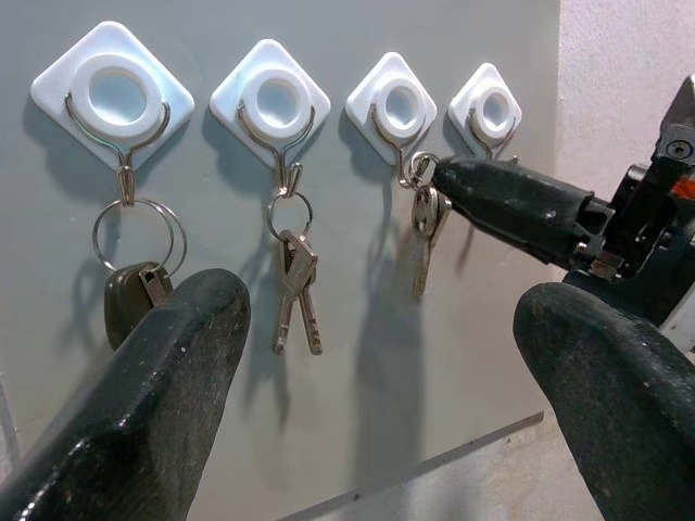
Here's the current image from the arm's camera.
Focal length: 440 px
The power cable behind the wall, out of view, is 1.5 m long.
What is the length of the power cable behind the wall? The power cable behind the wall is 1.5 m long.
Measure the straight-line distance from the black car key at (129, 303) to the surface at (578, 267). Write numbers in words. one hundred sixty-five millimetres
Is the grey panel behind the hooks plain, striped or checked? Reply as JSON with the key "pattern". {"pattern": "plain"}
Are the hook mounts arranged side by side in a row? Yes, they are
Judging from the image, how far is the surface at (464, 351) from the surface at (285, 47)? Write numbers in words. one hundred eighty-seven millimetres
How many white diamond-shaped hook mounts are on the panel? Four hook mounts
